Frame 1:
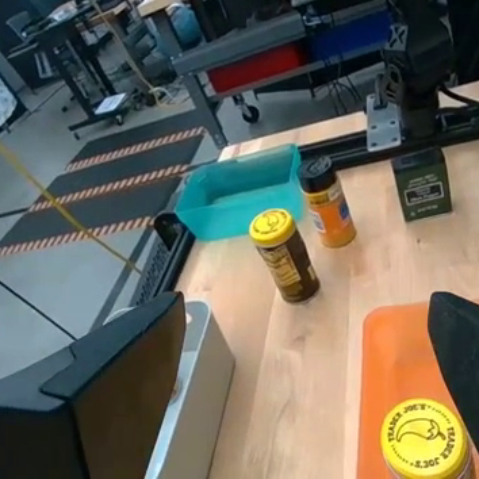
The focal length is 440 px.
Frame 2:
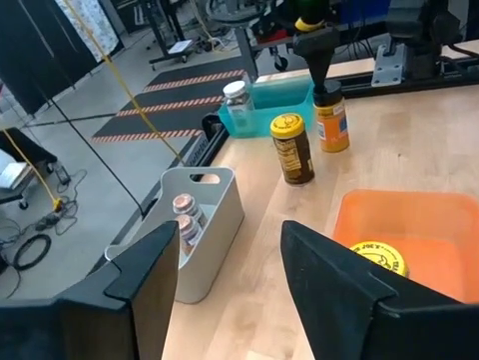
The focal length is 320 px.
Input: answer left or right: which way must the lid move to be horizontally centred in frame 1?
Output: Left
